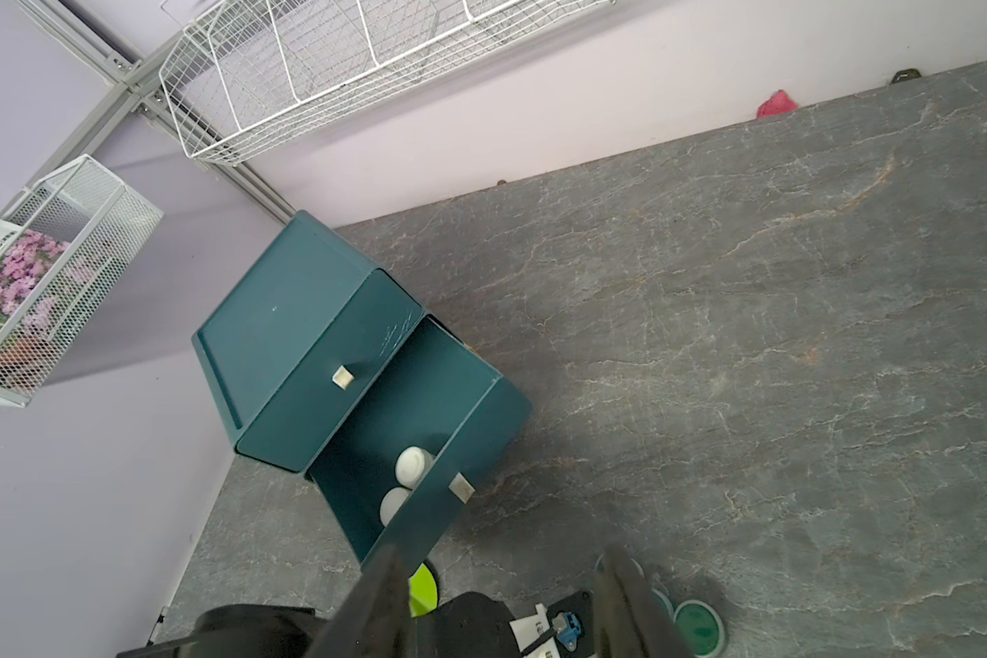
<question>how much left or right till im lined up with the green-lidded can at (700, 624)
Use cm. No need to be exact. Leave out the unit. Use signs: + is right.</question>
<answer>15</answer>
<question>How far is the green-lidded can at (700, 624) beyond where the jaws currently end, along the gripper axis? Use cm. No need to be exact. Leave out the unit.</question>
<answer>15</answer>
<question>The green-lidded can at (700, 624): does the gripper go up or down in its camera picture to point straight at it?</question>
<answer>down</answer>
